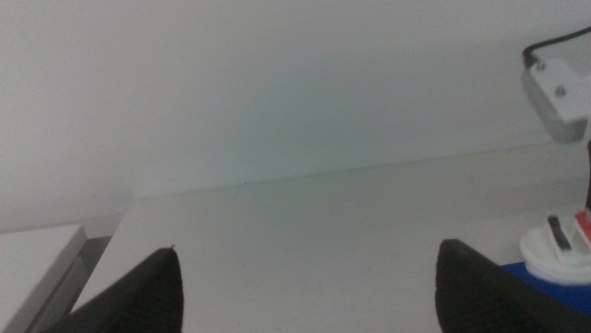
Give me the depth of the spot at (509, 291).
A: 8.5 cm B: 12.4 cm
A

Give me the depth of the spot at (185, 152).
A: 62.8 cm B: 12.5 cm C: 36.7 cm D: 21.4 cm
A

Give me the depth of the spot at (10, 266).
A: 32.1 cm B: 51.2 cm
B

Give me the depth of the spot at (501, 79).
A: 61.9 cm B: 88.4 cm C: 126.2 cm
A

